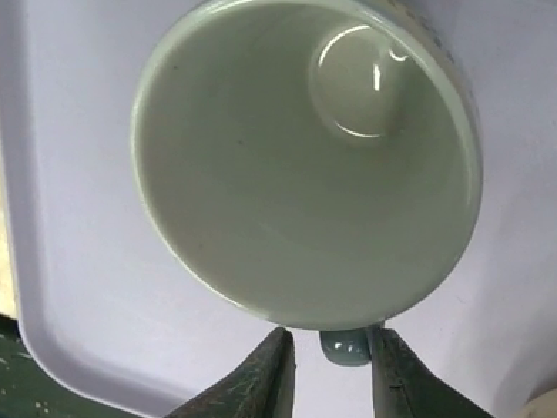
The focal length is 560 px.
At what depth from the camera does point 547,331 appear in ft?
0.644

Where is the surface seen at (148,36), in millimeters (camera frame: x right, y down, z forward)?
(-43, -58, 202)

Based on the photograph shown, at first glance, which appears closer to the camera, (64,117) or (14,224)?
(64,117)

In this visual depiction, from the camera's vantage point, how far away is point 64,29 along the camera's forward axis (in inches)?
8.33

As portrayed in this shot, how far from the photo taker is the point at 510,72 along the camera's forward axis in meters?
0.168

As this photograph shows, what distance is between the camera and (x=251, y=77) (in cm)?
13.7

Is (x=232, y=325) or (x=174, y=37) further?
(x=232, y=325)

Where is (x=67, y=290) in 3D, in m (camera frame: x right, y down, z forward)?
(-0.096, 0.038, 0.265)

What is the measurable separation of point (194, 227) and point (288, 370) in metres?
0.043

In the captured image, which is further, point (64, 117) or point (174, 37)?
point (64, 117)

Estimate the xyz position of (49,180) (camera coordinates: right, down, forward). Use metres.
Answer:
(-0.092, -0.011, 0.242)

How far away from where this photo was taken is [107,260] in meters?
0.250

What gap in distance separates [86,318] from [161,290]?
1.87 inches

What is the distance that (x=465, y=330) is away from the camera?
0.682 feet

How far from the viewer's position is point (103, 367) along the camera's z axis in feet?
0.917

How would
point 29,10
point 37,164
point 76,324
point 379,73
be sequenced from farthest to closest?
point 76,324 > point 37,164 > point 29,10 > point 379,73

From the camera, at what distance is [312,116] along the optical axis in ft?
0.538

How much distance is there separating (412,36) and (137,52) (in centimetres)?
13.5

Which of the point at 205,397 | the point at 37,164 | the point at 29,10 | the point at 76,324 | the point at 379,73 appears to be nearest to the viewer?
the point at 205,397

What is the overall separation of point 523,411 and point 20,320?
220 millimetres

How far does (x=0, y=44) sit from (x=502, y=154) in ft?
0.582

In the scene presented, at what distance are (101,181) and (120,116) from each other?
3.0 cm

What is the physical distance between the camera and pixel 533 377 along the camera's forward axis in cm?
20.6
